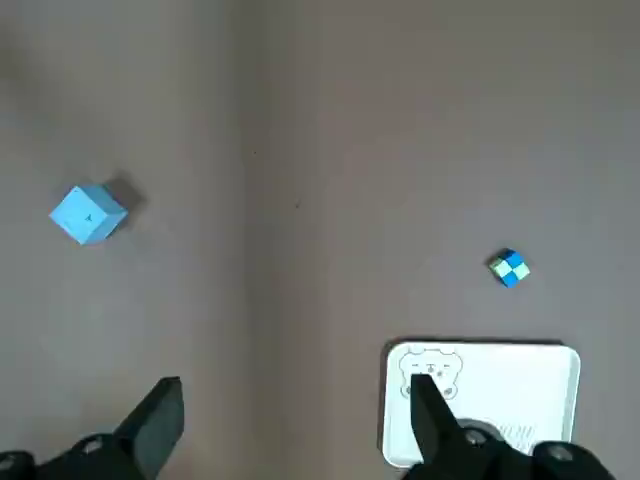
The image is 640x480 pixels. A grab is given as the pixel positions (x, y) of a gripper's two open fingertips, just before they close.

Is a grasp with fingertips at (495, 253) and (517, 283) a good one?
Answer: Yes

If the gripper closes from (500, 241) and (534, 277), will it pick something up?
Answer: Yes

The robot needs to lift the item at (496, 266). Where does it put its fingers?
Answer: [[490, 280], [524, 254]]

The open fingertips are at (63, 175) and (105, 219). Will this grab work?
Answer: No

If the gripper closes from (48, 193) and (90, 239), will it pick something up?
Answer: No

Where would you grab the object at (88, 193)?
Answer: [[83, 184], [98, 244]]

